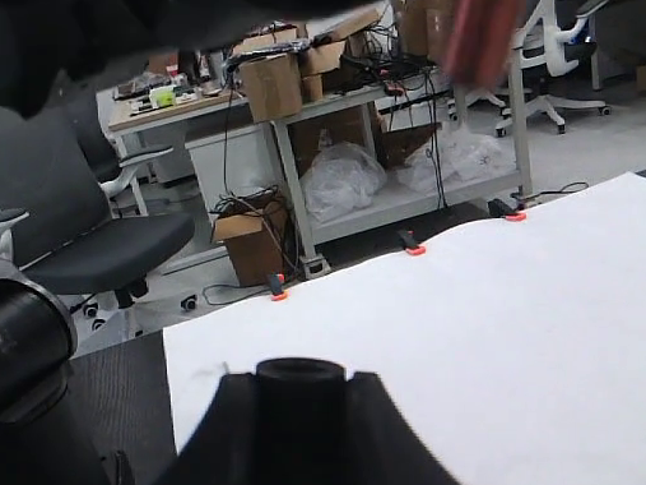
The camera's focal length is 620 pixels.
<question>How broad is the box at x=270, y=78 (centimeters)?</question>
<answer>It measures about 19.3 cm.</answer>
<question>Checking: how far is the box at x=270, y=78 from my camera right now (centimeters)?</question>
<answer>Its depth is about 213.3 cm.</answer>
